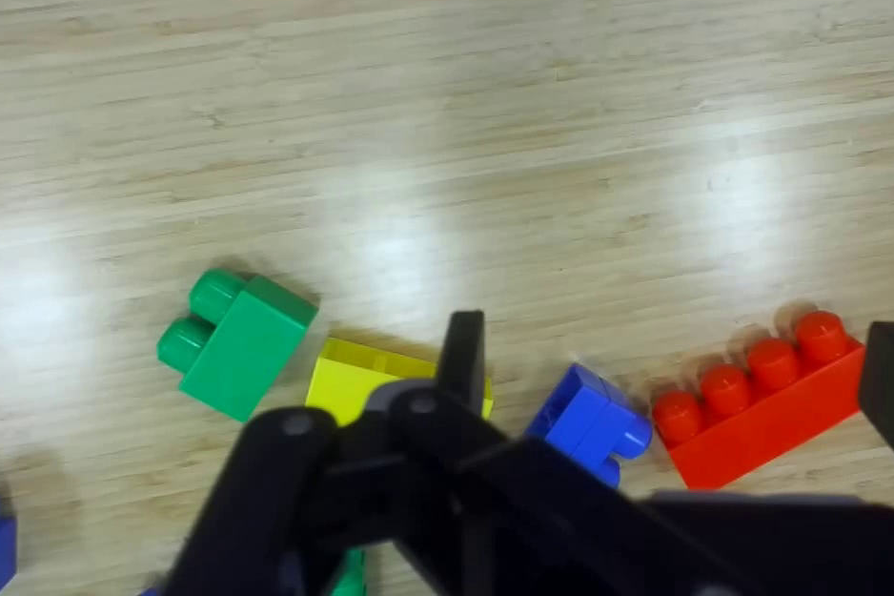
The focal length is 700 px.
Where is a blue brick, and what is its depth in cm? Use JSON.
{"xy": [584, 421], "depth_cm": 39.4}
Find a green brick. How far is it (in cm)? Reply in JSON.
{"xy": [253, 343], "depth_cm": 35.2}
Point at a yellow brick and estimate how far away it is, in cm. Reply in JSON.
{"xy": [354, 380], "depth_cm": 36.5}
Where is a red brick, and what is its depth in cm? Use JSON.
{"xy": [771, 421], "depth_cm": 40.4}
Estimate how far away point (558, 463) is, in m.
0.09
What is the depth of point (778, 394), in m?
0.40
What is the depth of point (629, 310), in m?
0.41
